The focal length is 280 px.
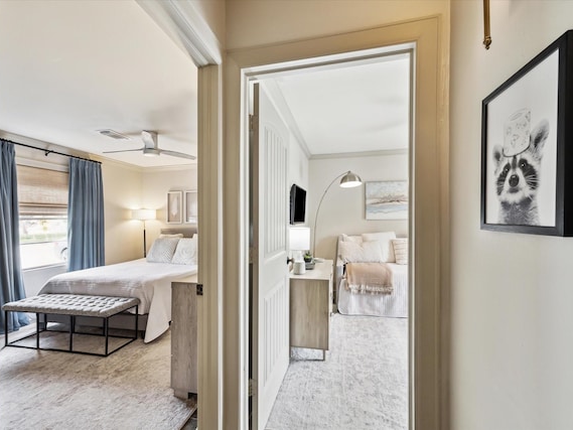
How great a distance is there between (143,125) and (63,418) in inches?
111

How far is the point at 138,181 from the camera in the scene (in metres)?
5.54

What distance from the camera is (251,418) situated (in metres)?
1.65

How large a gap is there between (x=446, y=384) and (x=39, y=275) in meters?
5.10

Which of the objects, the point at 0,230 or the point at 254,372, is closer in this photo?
the point at 254,372

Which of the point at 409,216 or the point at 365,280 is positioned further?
the point at 365,280

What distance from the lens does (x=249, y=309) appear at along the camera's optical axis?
1638 mm

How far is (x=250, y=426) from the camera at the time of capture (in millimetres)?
1641

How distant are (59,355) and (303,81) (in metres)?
3.48

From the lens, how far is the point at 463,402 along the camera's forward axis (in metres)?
1.04

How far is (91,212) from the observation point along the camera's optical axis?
4.49 m

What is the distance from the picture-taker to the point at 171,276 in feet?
11.2

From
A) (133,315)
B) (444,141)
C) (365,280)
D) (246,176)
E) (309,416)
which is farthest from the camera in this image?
(365,280)

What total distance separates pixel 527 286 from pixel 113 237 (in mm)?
5732

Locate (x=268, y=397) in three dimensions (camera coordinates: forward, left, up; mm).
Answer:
(1828, 123, -1210)

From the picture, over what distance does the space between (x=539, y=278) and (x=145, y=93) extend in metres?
2.82

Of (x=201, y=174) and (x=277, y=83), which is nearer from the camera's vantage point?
(x=201, y=174)

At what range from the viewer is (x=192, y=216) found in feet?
17.4

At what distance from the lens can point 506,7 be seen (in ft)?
2.53

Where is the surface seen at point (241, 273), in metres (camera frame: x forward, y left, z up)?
(1.43, 0.24, -0.30)

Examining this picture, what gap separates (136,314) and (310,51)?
3.10 m

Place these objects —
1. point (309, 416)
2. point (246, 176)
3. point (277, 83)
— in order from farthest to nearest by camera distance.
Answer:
1. point (277, 83)
2. point (309, 416)
3. point (246, 176)

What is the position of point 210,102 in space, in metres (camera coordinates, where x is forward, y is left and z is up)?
(1.35, 0.37, 0.55)
